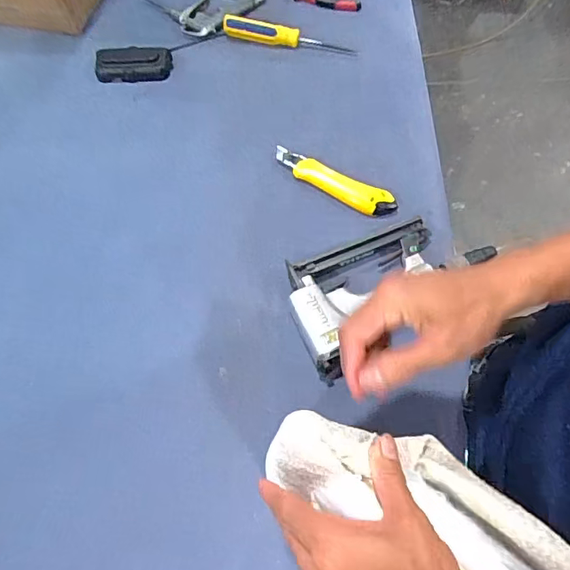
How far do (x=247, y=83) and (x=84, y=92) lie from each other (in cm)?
24.0

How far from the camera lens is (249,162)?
2.105 feet

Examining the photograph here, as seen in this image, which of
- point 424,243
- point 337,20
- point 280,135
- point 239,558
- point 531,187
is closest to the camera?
point 239,558

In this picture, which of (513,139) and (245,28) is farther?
(513,139)

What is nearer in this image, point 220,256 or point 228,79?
point 220,256

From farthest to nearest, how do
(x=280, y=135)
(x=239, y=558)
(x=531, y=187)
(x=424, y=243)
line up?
(x=531, y=187) → (x=280, y=135) → (x=424, y=243) → (x=239, y=558)

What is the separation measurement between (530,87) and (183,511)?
166.8 cm

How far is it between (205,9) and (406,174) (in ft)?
1.391

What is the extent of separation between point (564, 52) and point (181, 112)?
154.6 cm

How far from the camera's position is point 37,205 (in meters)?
0.609

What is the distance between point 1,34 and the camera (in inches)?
29.70

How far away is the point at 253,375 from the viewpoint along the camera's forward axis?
53.8 centimetres

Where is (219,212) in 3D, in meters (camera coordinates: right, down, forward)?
(-0.083, -0.091, 0.611)

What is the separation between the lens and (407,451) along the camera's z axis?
0.337m

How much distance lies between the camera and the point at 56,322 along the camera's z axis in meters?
0.557

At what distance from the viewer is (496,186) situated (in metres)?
1.495

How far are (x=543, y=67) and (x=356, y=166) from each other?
4.478ft

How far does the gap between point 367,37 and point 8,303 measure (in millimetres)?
622

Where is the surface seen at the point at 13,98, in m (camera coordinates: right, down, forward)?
(-0.393, -0.270, 0.699)

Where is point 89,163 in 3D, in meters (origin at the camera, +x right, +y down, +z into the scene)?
(-0.258, -0.160, 0.638)

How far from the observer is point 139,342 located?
0.546 meters

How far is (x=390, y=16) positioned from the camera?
29.70 inches
